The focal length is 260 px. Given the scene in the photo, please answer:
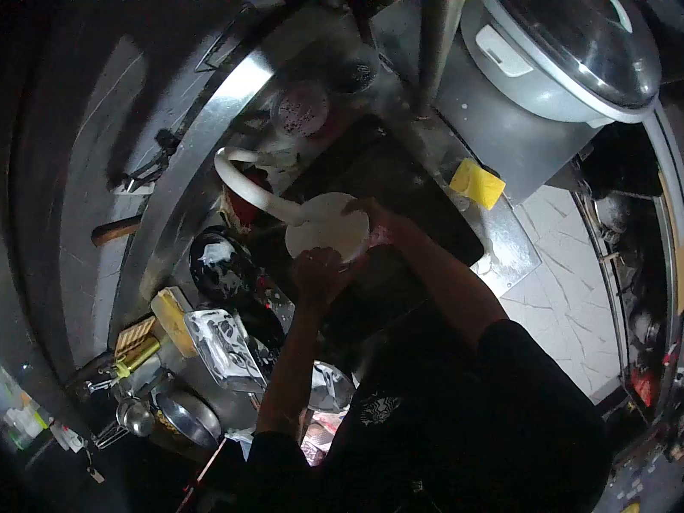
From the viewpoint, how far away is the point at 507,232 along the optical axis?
490 mm

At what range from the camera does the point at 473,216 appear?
49.8 cm

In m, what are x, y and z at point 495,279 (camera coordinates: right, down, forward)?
(0.352, 0.056, 0.533)

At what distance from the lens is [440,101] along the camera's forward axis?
444 mm

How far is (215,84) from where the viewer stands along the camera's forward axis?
0.346 metres

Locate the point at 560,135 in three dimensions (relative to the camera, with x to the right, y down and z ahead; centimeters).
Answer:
(49.0, -27.5, 39.5)

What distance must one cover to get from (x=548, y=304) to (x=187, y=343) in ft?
6.505

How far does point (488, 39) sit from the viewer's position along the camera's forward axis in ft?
0.757

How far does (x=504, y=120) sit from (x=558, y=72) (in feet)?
0.811

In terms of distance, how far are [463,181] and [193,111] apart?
52.4 cm

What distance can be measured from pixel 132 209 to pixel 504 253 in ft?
2.710

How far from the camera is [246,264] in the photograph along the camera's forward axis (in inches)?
26.23

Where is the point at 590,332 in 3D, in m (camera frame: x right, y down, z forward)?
(1.983, 0.642, 1.340)

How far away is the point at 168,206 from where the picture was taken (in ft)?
1.609

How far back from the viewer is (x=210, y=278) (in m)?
0.668

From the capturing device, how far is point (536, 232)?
121.1 centimetres
